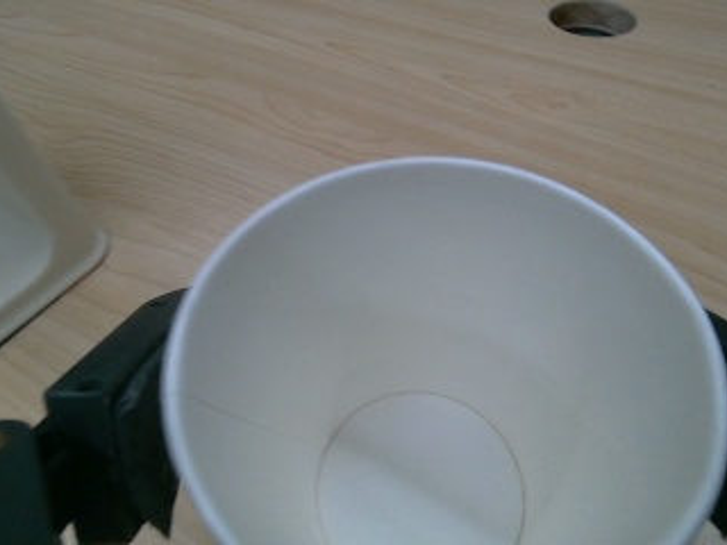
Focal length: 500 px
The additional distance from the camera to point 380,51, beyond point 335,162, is 61 millimetres.
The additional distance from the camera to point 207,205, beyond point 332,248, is 121 millimetres.
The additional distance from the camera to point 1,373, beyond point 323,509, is 52 millimetres.
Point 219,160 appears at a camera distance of 224 millimetres.
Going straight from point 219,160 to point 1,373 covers 118 millimetres.
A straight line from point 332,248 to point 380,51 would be 231 millimetres long.
